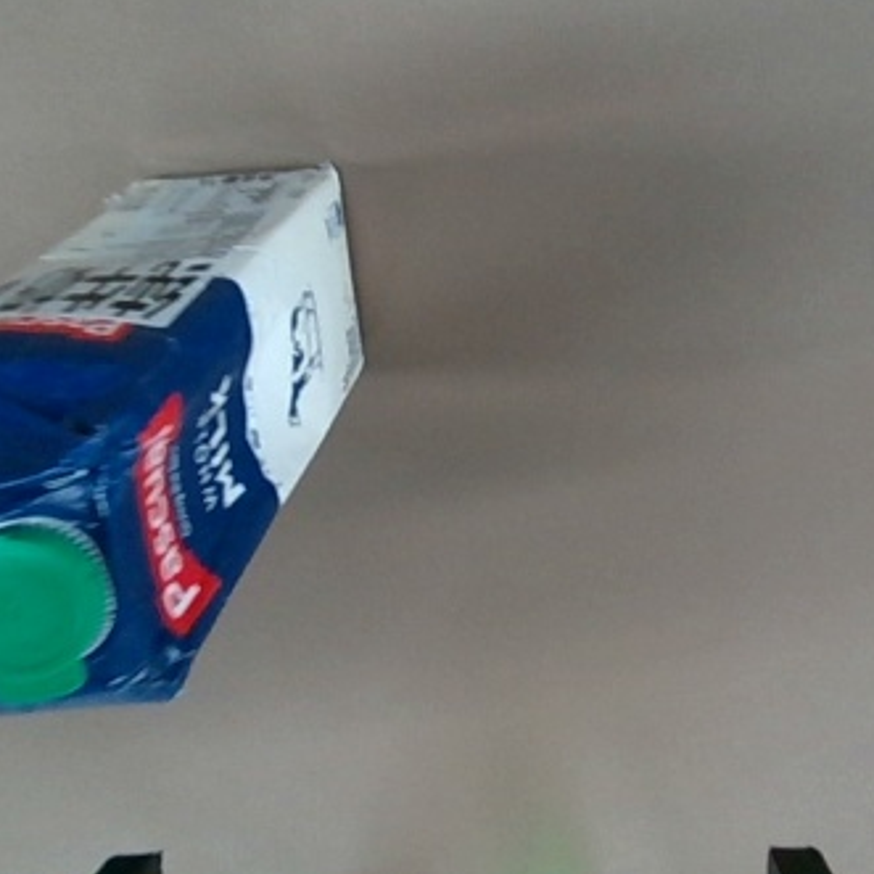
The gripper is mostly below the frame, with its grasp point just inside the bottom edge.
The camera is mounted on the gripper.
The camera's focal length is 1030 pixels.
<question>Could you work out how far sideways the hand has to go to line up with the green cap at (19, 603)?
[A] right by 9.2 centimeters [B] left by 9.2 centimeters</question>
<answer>B</answer>
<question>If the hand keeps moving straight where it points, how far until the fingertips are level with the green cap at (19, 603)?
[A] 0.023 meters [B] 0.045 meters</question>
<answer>B</answer>
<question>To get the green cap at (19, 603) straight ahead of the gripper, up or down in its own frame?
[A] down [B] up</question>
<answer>B</answer>
